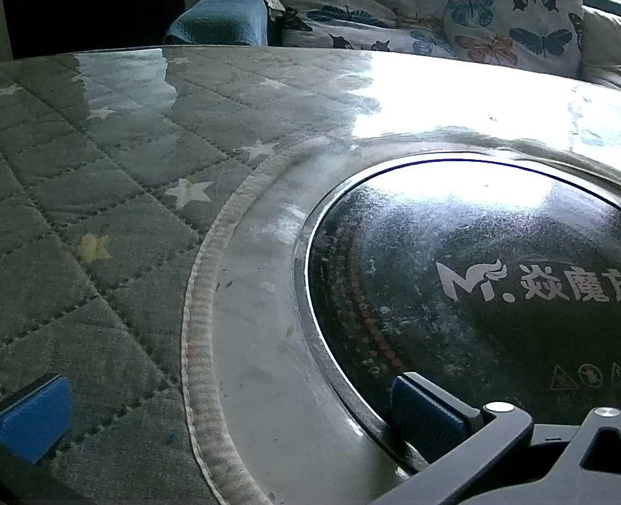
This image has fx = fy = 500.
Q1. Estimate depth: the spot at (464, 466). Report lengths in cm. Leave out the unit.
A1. 7.8

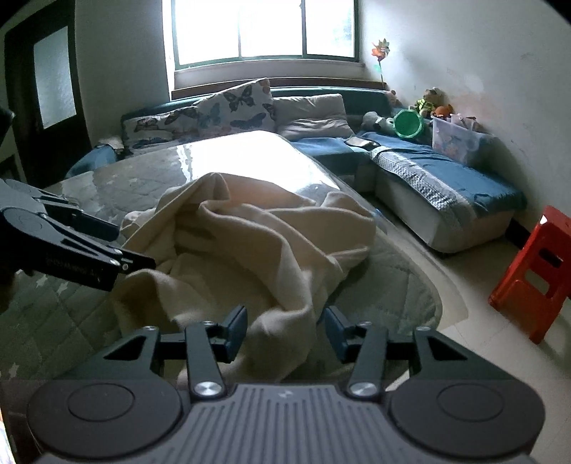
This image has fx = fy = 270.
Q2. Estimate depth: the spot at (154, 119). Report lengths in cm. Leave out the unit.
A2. 161.2

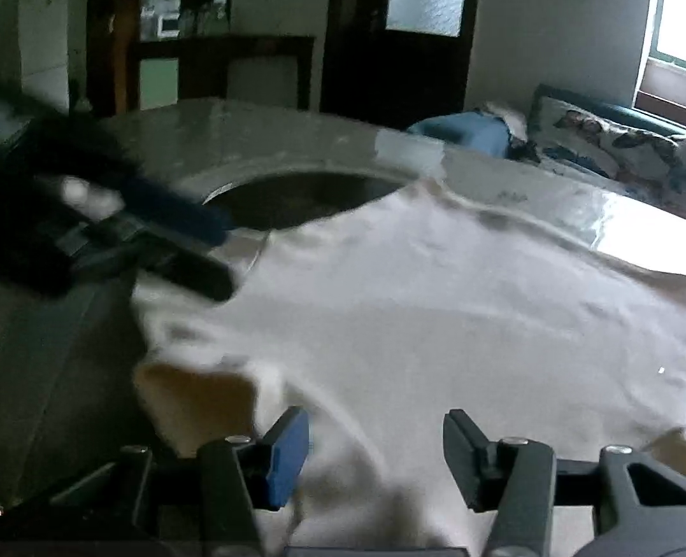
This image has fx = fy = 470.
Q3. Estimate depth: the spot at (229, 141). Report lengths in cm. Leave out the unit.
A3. 61.6

